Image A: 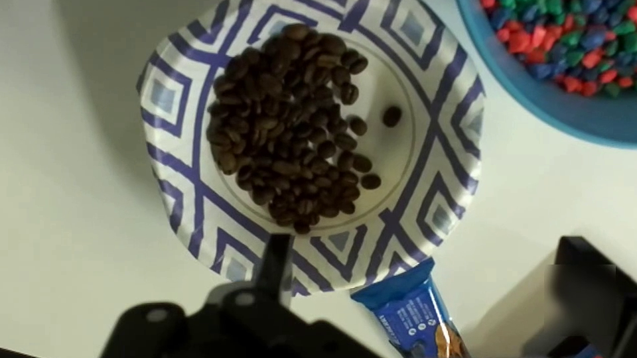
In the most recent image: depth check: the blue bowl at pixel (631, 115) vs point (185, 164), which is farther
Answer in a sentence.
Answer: Between the blue bowl at pixel (631, 115) and point (185, 164), the more distant from the lens is point (185, 164).
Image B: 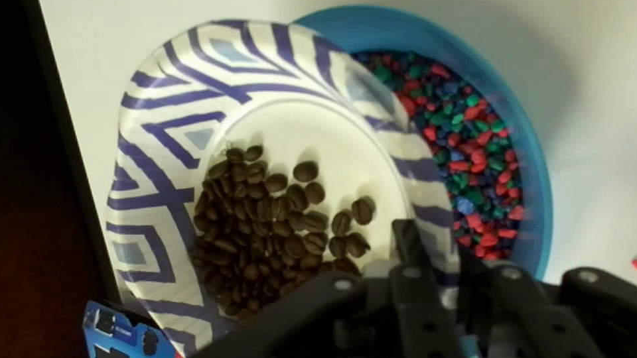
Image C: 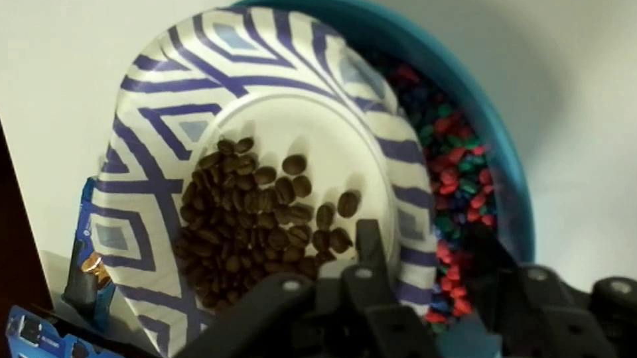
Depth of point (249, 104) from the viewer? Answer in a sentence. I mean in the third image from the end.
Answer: The estimated depth of point (249, 104) from the camera is 22.6 centimetres.
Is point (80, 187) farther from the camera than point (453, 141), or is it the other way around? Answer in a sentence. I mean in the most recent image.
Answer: Of point (80, 187) and point (453, 141), the camera is farther from point (80, 187).
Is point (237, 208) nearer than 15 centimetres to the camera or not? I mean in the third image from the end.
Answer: Nope.
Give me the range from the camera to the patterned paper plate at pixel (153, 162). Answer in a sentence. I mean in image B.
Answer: The distance between the camera and the patterned paper plate at pixel (153, 162) comes out to 20.8 centimetres.
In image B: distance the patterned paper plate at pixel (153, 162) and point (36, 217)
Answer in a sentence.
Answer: Measured point to point, the patterned paper plate at pixel (153, 162) and point (36, 217) are 85.3 centimetres apart.
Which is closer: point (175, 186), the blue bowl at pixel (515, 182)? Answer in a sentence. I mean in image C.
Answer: Between point (175, 186) and the blue bowl at pixel (515, 182), the one more in the foreground is the blue bowl at pixel (515, 182).
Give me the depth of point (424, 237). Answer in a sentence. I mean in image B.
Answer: Relative to the camera, point (424, 237) sits at a depth of 14.0 centimetres.
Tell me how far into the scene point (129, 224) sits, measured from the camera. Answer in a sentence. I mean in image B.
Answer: Seen from the camera, point (129, 224) lies at a depth of 20.8 centimetres.
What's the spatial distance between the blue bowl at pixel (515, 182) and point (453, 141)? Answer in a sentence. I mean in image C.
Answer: The real-world distance between the blue bowl at pixel (515, 182) and point (453, 141) is approximately 3.1 centimetres.
